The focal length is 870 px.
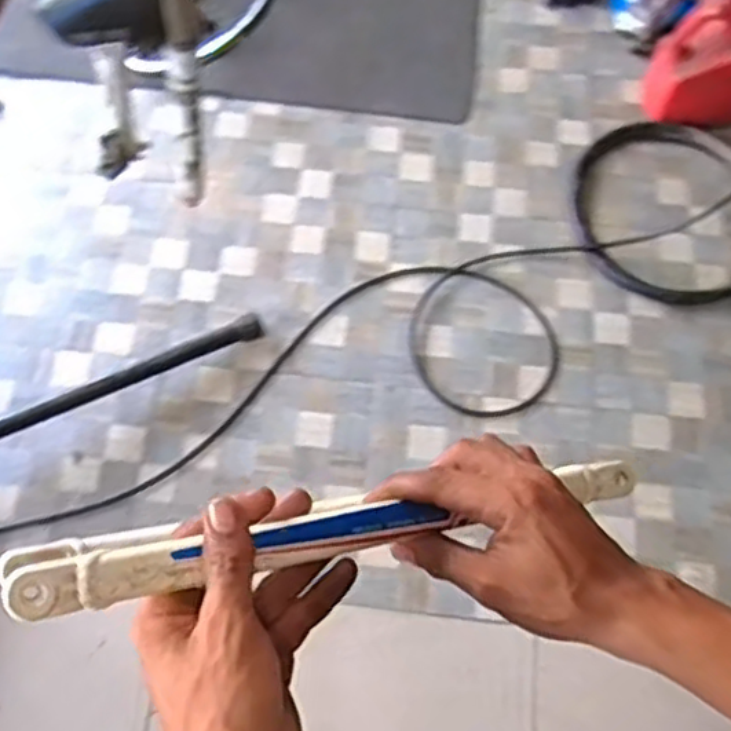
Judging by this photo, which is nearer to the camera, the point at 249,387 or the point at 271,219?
the point at 249,387

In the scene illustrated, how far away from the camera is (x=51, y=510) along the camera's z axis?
4.764 ft

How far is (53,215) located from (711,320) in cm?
128.3

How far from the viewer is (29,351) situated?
1.58m

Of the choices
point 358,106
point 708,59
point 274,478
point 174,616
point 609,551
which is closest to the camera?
point 174,616

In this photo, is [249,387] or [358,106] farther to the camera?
[358,106]

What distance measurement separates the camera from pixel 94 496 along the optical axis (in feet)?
4.80

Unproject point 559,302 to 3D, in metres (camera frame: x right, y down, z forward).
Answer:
(0.365, -0.120, 1.648)

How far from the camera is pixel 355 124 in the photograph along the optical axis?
1.83 meters

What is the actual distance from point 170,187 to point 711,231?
1086 mm

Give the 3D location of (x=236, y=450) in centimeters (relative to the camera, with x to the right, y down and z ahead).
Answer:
(-22.8, 14.9, 152.6)

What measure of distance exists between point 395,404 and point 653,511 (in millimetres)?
473

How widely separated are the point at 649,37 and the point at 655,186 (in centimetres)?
40.8

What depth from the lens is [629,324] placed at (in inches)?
64.38

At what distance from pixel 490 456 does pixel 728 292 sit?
1296 millimetres

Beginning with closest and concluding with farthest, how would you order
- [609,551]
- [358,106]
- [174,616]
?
[174,616] < [609,551] < [358,106]

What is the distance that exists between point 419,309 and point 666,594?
3.877 feet

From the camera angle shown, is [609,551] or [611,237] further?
[611,237]

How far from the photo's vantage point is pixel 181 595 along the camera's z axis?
0.41 m

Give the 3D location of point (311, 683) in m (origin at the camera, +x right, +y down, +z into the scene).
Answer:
(-0.083, 0.487, 1.339)

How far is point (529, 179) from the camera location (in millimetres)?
1777

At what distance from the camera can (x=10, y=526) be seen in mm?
1434

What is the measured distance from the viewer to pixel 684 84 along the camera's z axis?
1755 mm
